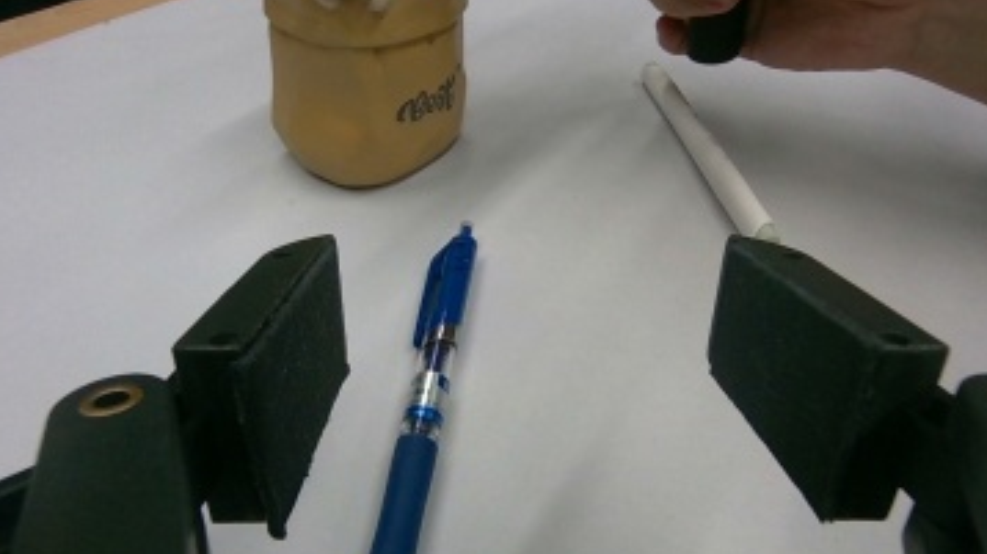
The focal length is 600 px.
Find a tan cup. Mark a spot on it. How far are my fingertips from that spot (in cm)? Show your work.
Where the fingertips would meet: at (541, 317), depth ~ 11.2 cm
Tan cup: at (368, 86), depth ~ 22.3 cm
Ahead = object depth - fingertip depth = 22.3 - 11.2 = 11.1 cm
Right of the fingertips ~ -5.5 cm
Down from the fingertips ~ -8.4 cm
Total distance = sqrt(ahead**2 + right**2 + down**2) = sqrt(11.1**2 + (-5.5)**2 + (-8.4)**2) = 15.0 cm
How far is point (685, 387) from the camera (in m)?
0.193
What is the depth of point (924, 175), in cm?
28.2
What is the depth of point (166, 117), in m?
0.288
